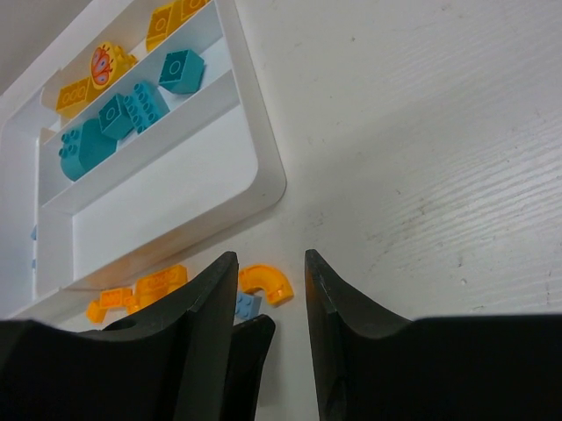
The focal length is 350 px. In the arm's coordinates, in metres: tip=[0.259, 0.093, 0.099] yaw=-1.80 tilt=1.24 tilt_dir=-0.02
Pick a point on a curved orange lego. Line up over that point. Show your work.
Curved orange lego: pixel (258, 276)
Going straight down, the gripper lands at: (342, 276)
Gap right in the picture: about -0.057 m
Gap up in the picture: about 0.004 m
Picture right, in the arm's axes = (cos(yaw), sin(yaw)) = (cos(-1.80), sin(-1.80)) = (-0.227, -0.974)
Picture up, in the arm's axes = (-sin(yaw), cos(yaw)) = (0.974, -0.227)
Move = gap right * picture right + gap up * picture up = -0.057 * (-0.227, -0.974) + 0.004 * (0.974, -0.227) = (0.017, 0.055) m
New position = tip + move = (0.259, 0.093) + (0.017, 0.055) = (0.276, 0.148) m
Length of the move = sqrt(0.017^2 + 0.055^2) = 0.058 m
Lined up to begin with (within 0.02 m)? 0.058 >= 0.02, so no
